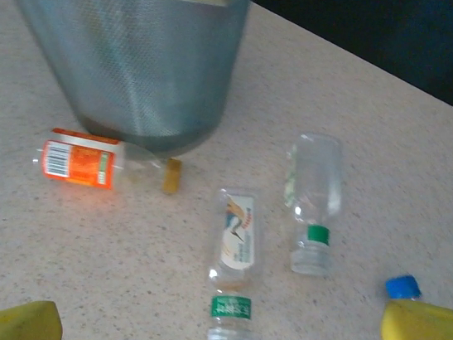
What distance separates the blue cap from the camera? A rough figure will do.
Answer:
Roughly 335 millimetres.
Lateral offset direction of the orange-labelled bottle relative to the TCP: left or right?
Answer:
Left.
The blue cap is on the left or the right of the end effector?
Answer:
Right.
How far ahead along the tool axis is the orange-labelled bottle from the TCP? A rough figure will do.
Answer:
Roughly 258 millimetres.
